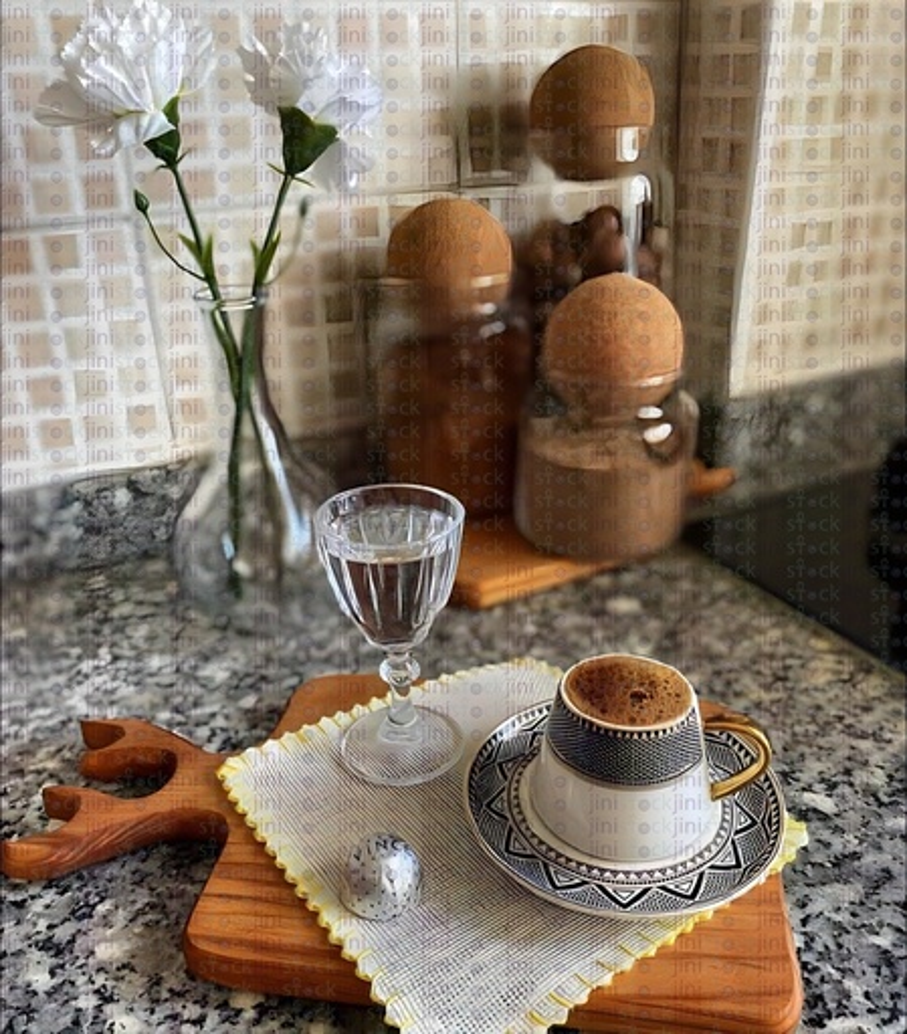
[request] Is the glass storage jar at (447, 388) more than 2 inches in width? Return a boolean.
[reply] True
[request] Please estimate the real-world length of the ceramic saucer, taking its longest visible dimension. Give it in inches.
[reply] 4.7 inches.
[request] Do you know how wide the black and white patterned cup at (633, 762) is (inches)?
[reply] 3.0 inches.
